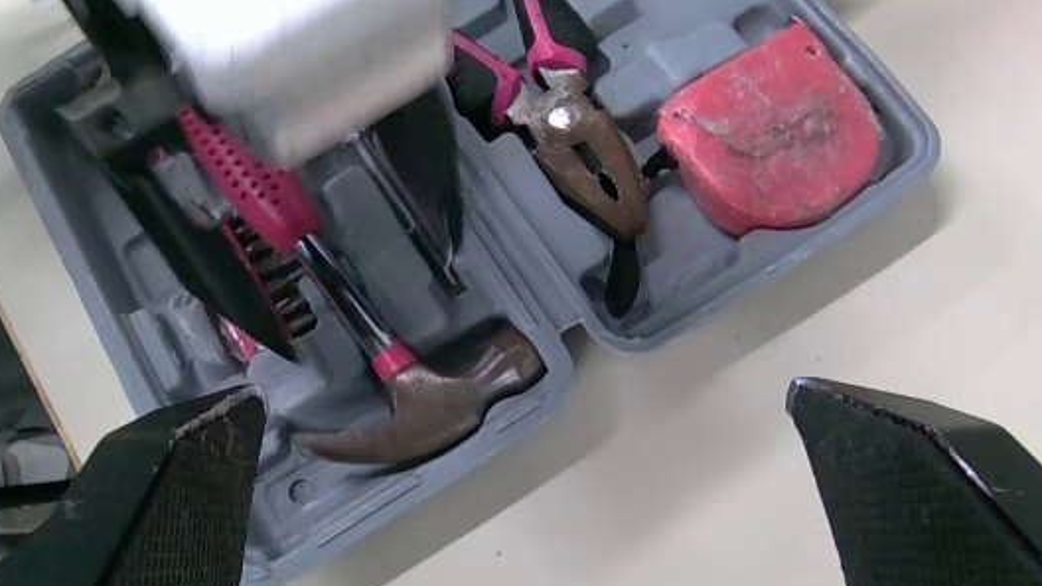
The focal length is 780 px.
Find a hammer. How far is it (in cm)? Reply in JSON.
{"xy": [421, 411], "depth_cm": 22.7}
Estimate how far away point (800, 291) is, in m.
0.238
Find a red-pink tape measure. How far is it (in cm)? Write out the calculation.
Position in the image: (772, 127)
Edge pixels: (691, 190), (859, 88)
Apparent size = sqrt((859 - 691)**2 + (190 - 88)**2) = 197 px
Real size ~ 5.9 cm
Depth = focal length * real size / apparent size = 780 * 5.9 / 197 = 23.4 cm
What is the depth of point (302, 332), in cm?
24.1
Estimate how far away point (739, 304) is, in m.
0.236
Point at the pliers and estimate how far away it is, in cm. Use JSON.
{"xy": [569, 148], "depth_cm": 24.3}
